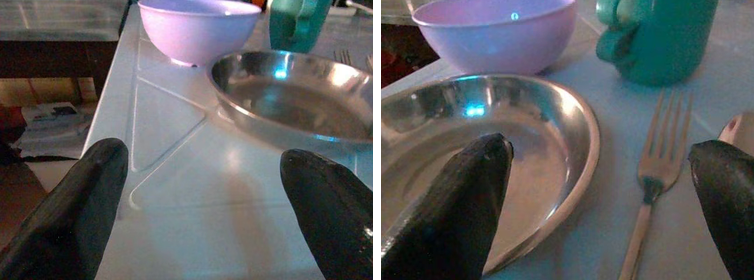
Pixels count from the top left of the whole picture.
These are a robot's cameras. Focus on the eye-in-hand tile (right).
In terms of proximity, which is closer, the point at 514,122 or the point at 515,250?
the point at 515,250

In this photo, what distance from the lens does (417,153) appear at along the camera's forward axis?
18.2 cm

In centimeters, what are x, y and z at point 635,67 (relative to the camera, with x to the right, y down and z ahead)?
(5.0, -5.4, 21.0)

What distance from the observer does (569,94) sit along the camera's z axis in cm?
17.1

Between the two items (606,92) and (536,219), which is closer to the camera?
(536,219)

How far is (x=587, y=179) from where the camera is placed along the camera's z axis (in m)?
0.120

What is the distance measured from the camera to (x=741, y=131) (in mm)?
137

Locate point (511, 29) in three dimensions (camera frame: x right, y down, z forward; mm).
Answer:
(-38, -75, 195)

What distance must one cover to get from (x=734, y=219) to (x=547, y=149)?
113mm

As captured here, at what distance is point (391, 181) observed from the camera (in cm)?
16.6

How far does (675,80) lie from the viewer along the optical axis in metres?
0.215

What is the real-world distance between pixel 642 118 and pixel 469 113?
0.120 metres

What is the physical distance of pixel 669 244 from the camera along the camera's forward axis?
116mm

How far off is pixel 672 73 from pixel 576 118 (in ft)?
0.312

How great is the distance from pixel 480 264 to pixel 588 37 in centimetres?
30.4

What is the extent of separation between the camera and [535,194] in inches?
5.73

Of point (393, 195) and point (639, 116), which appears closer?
point (393, 195)
